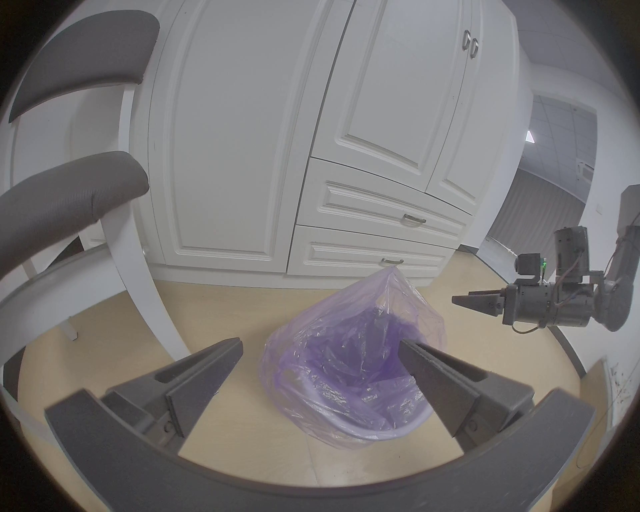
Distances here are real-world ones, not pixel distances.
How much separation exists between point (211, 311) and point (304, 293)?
325mm

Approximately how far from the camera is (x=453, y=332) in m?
0.611

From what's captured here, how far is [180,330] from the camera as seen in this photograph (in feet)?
1.237

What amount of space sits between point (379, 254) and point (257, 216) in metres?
0.436

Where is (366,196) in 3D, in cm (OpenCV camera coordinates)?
(13.3, -17.2, 47.1)

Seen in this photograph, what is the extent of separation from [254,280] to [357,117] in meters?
0.565

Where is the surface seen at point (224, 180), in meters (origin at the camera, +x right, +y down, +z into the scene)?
(-0.229, -0.182, 0.361)

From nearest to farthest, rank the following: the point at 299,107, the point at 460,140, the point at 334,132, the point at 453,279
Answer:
the point at 299,107 → the point at 334,132 → the point at 460,140 → the point at 453,279

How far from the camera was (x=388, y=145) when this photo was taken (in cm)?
39.4

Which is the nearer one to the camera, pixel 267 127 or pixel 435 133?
pixel 267 127

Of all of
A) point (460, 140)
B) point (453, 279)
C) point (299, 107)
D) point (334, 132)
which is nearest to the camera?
point (299, 107)

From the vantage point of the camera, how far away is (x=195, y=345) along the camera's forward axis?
0.359m

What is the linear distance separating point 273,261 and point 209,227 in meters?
0.213

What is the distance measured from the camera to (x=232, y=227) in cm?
43.5

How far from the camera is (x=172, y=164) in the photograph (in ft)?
0.979

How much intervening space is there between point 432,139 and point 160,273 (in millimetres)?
976

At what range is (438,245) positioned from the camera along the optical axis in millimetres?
671

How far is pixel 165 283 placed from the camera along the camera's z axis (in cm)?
47.4

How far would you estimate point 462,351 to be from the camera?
0.524 metres

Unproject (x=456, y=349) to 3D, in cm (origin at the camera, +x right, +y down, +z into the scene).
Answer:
(55.7, 38.0, 53.1)

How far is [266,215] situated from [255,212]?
0.098ft

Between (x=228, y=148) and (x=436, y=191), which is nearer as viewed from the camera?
(x=228, y=148)

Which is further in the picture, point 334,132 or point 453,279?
point 453,279
